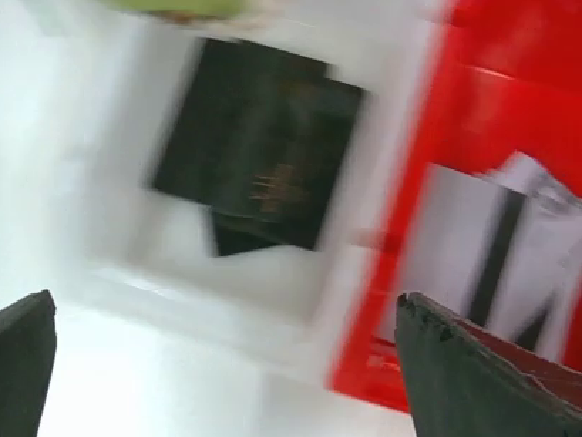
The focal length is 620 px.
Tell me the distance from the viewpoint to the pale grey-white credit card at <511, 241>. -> 11.5 inches.
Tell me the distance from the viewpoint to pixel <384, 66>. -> 12.3 inches.
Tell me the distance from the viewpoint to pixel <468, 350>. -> 4.2 inches.
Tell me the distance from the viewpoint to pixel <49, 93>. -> 12.3 inches.
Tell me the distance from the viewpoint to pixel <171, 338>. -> 11.3 inches.
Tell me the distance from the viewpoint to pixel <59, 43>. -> 12.5 inches.
